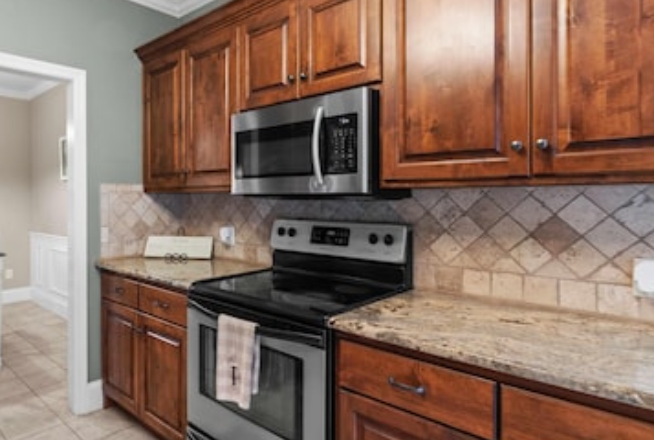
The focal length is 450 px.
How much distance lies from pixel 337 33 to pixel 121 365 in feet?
7.01

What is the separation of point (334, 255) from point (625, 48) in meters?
1.31

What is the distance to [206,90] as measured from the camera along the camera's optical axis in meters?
2.41

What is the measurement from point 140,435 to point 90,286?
917mm

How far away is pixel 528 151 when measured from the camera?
4.98 feet

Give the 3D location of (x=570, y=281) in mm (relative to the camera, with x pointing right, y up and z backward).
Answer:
(821, -209, -1768)

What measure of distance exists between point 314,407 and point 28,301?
16.9ft

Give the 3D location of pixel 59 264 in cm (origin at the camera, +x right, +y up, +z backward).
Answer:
(-306, -51, -466)

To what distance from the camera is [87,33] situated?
256cm

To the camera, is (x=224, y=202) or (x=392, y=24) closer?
(x=392, y=24)

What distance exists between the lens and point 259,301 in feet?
5.55

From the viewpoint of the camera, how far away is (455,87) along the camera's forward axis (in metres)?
1.62

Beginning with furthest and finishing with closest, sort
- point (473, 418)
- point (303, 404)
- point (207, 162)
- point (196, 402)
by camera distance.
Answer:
point (207, 162), point (196, 402), point (303, 404), point (473, 418)

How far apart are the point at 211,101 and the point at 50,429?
209cm

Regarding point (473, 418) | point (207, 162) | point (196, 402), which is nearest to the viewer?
point (473, 418)

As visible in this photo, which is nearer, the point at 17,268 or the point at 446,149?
the point at 446,149

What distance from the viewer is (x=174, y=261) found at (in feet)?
9.05

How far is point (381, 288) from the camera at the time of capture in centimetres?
202

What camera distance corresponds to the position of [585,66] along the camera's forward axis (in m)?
1.42

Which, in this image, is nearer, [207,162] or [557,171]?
[557,171]

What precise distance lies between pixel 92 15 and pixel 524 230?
8.82 feet

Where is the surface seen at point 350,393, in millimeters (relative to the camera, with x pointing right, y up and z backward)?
(56, -558, -1513)

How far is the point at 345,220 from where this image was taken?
2.27 meters
